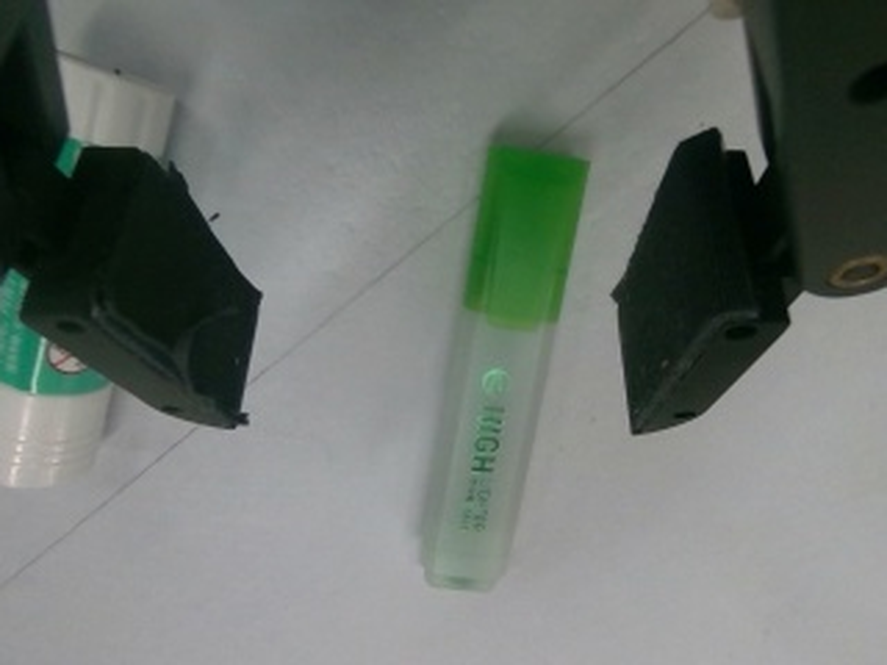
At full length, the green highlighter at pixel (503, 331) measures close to 115 mm.
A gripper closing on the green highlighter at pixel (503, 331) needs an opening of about 23 mm.
